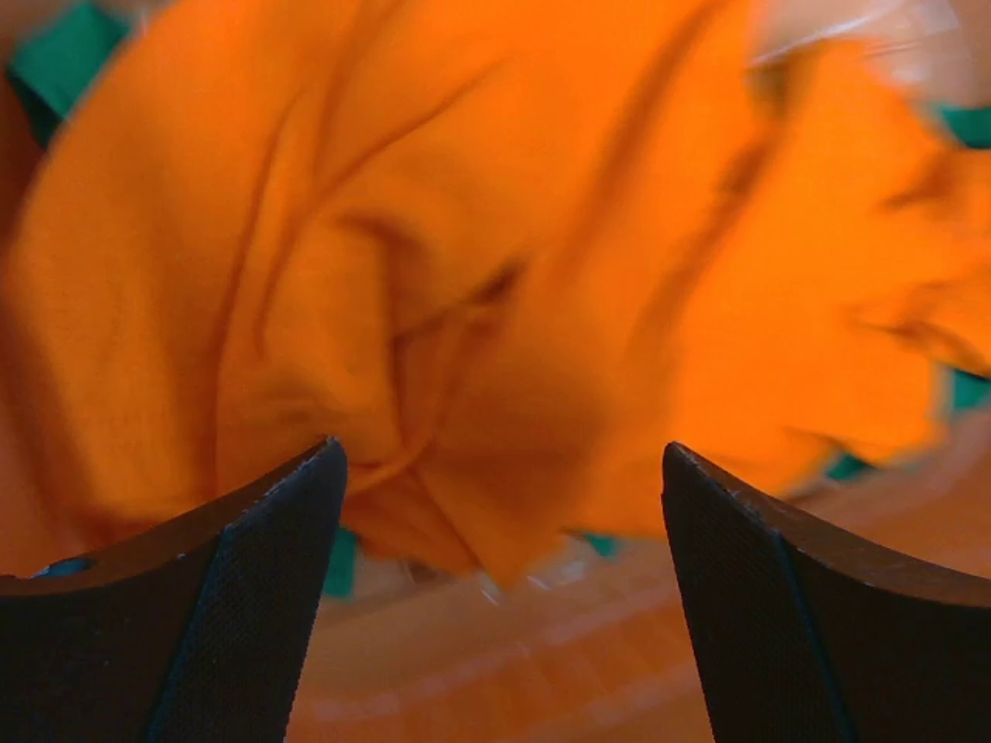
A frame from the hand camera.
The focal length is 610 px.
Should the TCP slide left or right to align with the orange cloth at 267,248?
left

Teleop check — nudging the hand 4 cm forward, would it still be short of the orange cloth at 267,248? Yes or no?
no

